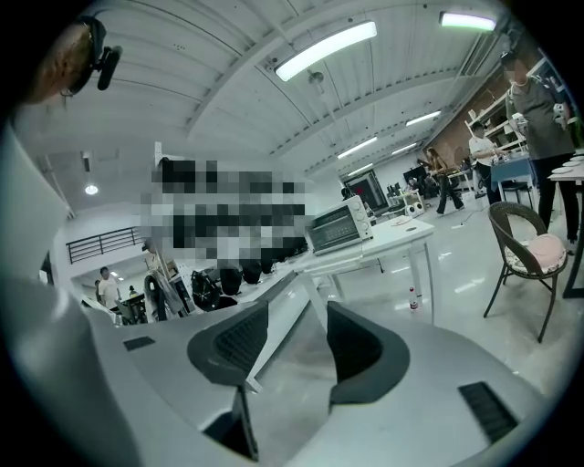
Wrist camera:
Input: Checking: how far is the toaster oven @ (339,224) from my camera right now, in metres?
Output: That's 0.84 metres.
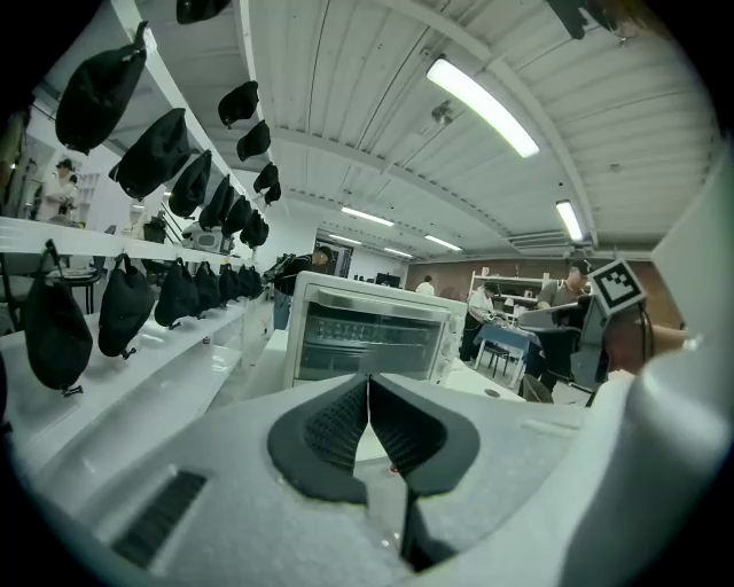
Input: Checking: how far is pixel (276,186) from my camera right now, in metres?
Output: That's 1.27 metres.
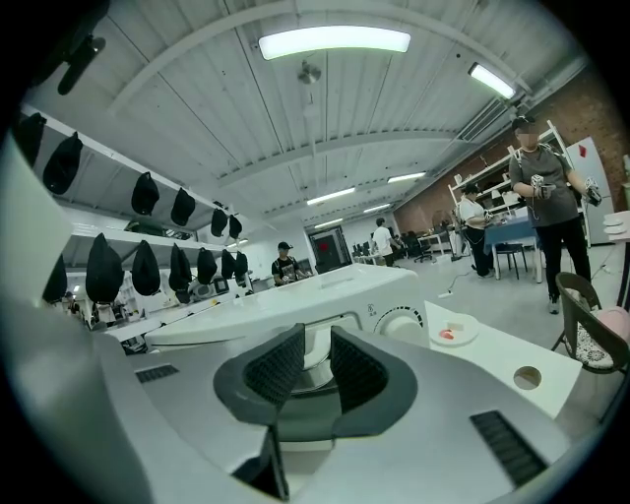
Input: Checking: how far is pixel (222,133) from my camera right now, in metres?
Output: That's 1.35 metres.
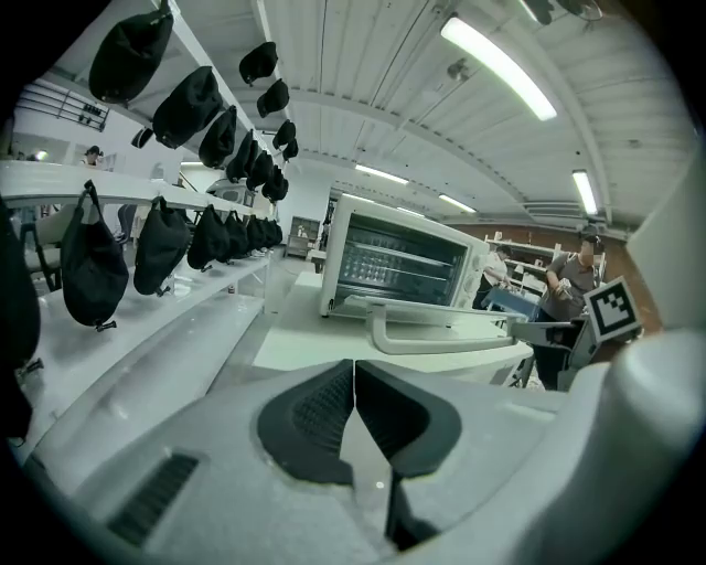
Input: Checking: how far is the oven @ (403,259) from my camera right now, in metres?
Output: That's 0.39 metres.
